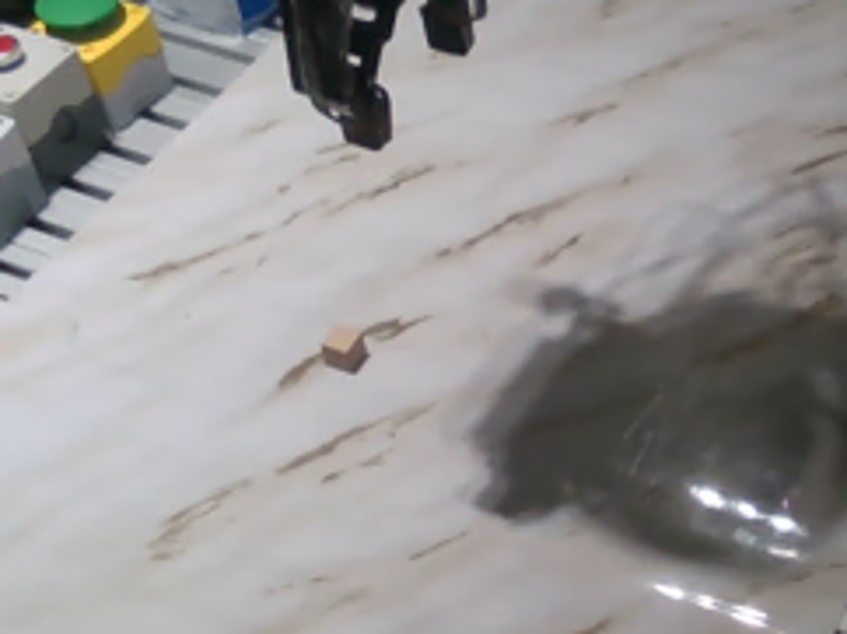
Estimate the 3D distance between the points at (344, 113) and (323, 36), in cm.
6.0
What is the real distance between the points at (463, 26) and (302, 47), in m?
0.128
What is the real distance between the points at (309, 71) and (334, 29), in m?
0.034
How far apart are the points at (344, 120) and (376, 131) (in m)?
0.016
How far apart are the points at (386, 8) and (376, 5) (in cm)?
0.5
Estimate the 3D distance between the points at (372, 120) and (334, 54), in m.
0.057
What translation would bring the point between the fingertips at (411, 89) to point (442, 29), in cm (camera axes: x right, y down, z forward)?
1.4, -3.6, 1.9
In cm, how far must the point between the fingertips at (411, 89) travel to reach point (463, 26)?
4.6
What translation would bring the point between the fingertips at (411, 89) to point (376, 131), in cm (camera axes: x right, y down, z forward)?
-1.2, 2.9, -4.0
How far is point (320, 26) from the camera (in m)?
0.741
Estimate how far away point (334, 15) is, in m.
0.741
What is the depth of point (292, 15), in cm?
74.5
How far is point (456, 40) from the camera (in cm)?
86.8
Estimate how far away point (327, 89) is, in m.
0.766
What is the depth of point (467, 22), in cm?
85.6
